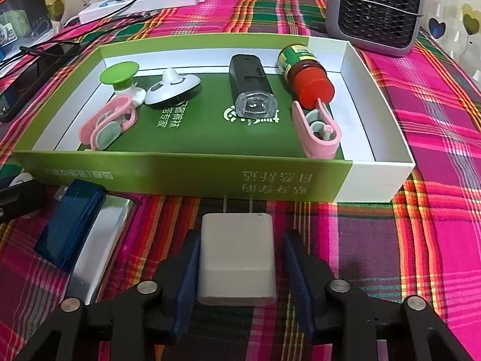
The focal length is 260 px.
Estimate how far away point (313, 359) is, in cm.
8.9
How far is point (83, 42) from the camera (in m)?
0.318
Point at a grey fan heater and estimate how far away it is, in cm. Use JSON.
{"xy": [376, 0], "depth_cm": 21.0}
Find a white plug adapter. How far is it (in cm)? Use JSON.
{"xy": [238, 260], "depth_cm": 10.3}
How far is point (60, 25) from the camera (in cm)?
40.8
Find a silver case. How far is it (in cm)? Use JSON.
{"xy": [102, 247], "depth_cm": 11.6}
